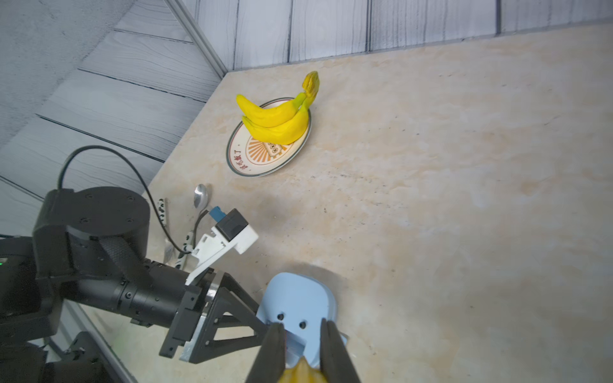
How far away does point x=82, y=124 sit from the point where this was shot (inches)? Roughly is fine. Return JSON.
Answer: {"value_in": 19}
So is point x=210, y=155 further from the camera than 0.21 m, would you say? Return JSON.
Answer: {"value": true}
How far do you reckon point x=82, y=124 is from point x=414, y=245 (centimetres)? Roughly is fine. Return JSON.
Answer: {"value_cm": 72}
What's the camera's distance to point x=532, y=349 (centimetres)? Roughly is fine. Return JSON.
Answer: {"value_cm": 19}
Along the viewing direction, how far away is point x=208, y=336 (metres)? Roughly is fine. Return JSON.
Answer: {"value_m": 0.21}
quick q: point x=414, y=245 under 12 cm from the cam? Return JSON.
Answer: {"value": false}
